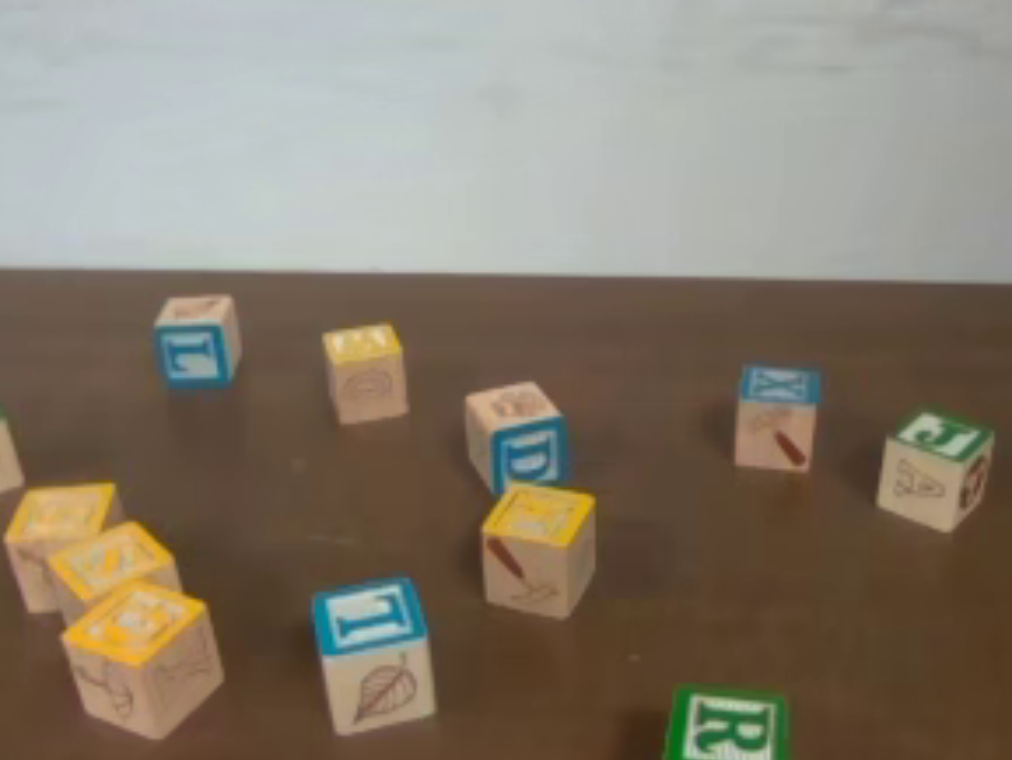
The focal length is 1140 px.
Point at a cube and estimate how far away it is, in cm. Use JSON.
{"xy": [372, 642], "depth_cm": 32.9}
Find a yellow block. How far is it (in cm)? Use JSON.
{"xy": [537, 516], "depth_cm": 38.3}
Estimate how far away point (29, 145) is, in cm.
62.8
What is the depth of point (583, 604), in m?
0.393
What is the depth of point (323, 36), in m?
0.589
